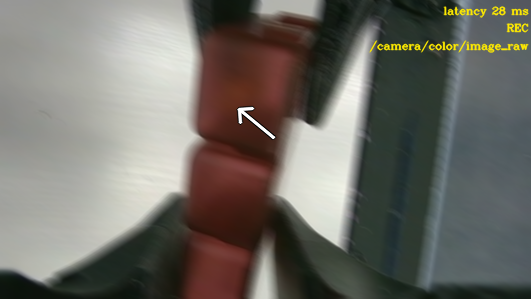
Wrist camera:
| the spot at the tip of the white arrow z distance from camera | 8 centimeters. |
